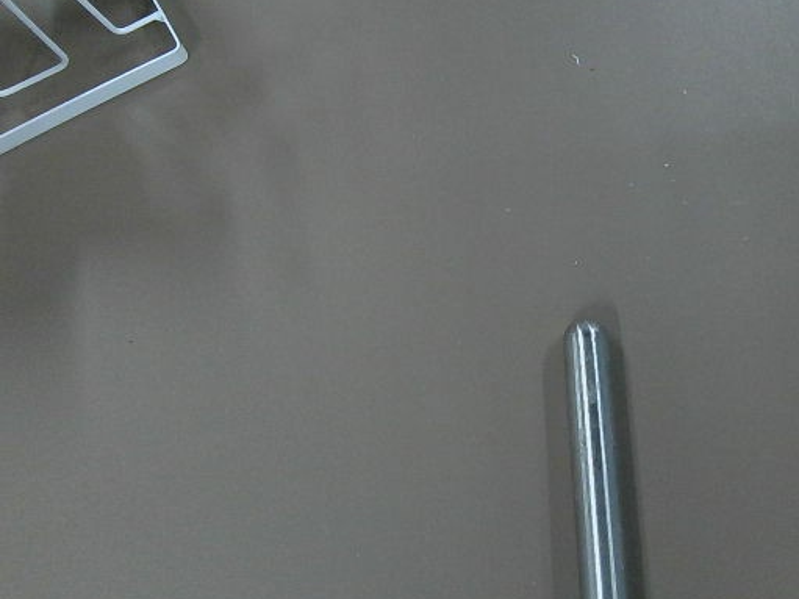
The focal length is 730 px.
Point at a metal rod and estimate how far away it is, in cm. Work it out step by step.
Location: (588, 368)
Edge pixels: (574, 466), (616, 463)
Size in pixels = sqrt((616 - 574)^2 + (466 - 463)^2) = 42 px
Actual size: about 2.1 cm
Depth = focal length * actual size / size in pixels = 730 * 2.1 / 42 = 36.5 cm
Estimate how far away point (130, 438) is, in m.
0.37
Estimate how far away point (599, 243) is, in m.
0.41
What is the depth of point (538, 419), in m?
0.39
